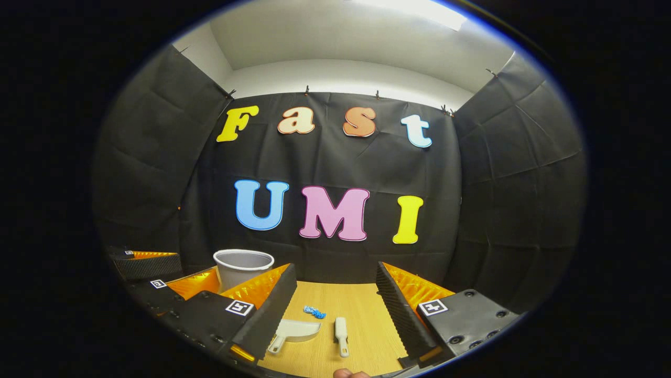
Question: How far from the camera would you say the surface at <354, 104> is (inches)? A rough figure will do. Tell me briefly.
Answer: The distance from the camera to the surface at <354, 104> is 34 in.

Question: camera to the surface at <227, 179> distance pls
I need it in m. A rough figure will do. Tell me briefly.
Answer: The range from the camera to the surface at <227, 179> is 0.76 m.

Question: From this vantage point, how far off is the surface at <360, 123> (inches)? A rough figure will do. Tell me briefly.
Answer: In this image, the depth of the surface at <360, 123> is roughly 33 in.

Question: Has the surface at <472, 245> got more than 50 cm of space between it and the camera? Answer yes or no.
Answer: yes

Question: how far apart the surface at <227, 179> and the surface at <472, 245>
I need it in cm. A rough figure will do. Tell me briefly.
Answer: The straight-line distance between the surface at <227, 179> and the surface at <472, 245> is 140 cm.

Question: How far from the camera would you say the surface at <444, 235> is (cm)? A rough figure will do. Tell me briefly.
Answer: The z-distance from the camera to the surface at <444, 235> is 79 cm.

